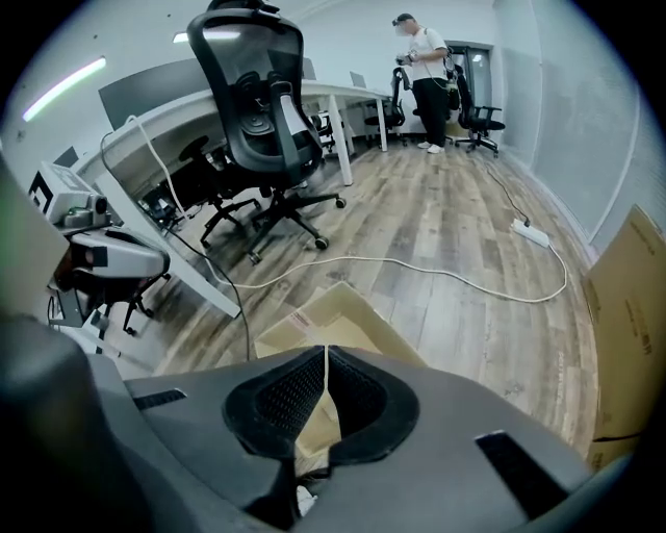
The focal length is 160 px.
In this image, the depth of the surface at (247, 354) is roughly 49.4 cm.
In this image, the depth of the surface at (359, 137) is roughly 254.6 cm.
From the viewpoint of this photo, the surface at (233, 348) is 52.1 cm away.
Relative to the camera, the surface at (354, 141) sits at a depth of 266.1 cm.
